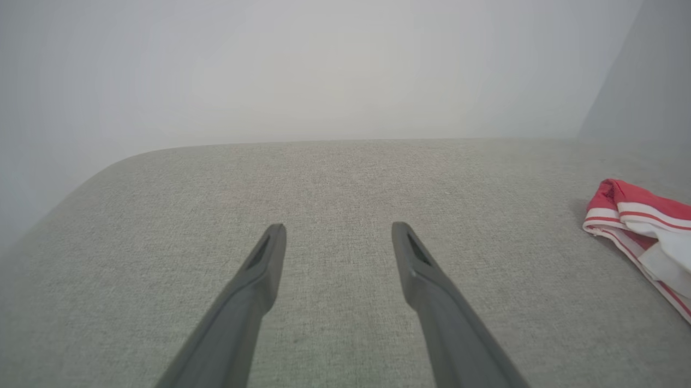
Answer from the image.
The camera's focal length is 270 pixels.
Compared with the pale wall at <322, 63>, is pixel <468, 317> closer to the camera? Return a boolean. True
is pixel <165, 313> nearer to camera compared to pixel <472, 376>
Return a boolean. False
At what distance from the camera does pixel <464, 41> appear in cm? 52.7 cm.
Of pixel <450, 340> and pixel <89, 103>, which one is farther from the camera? Pixel <89, 103>.
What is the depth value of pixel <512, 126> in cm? 64.9 cm.
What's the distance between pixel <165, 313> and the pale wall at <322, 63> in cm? 49.8 cm.
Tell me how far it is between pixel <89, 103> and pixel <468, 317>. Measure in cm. 77.6 cm.
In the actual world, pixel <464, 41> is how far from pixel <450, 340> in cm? 61.6 cm.
